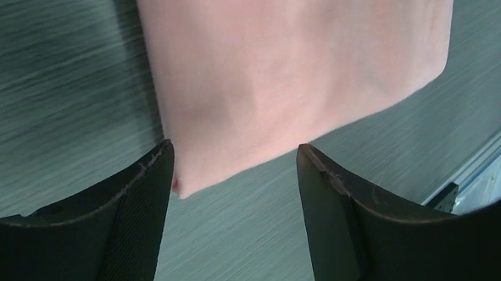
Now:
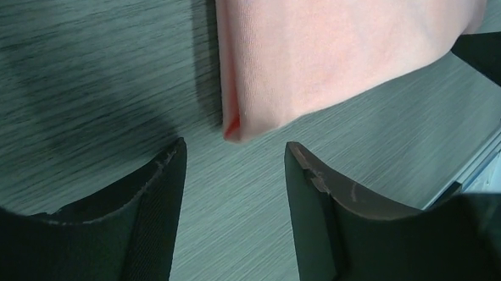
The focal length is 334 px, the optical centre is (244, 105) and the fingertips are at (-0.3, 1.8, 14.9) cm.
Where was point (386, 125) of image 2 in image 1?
[362, 144]
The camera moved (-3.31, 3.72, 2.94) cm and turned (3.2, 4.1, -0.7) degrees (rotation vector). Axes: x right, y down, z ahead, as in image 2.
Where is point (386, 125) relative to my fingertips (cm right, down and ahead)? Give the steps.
Same point in image 1: (362, 144)
Lens distortion: small
Without the rotation = (362, 144) rotated by (-3.2, -4.1, 0.7) degrees = (336, 163)
Disparity in x = 336 - 386 = -50 px
Pixels from centre = 336 - 244 = 92 px
Depth = (focal length · move right - pixels from centre · move ahead) / disparity = (334 · (-3.31) - 92 · 2.94) / (-50) = (-1105.54 - 270.48) / (-50) = -1376.02 / (-50) = 27.5 cm
Right of the camera = (x - centre x) · depth / focal length = (386 - 244) · 27.5 / 334 = 11.7 cm
Down from the camera = (y - centre y) · depth / focal length = (125 - 105) · 27.5 / 334 = 1.6 cm
Offset = (right, down, depth) - fingertips = (11.7, 1.6, 27.5) - (-0.3, 1.8, 14.9) = (12.0, -0.2, 12.6) cm
Is that point where the fingertips would close? no
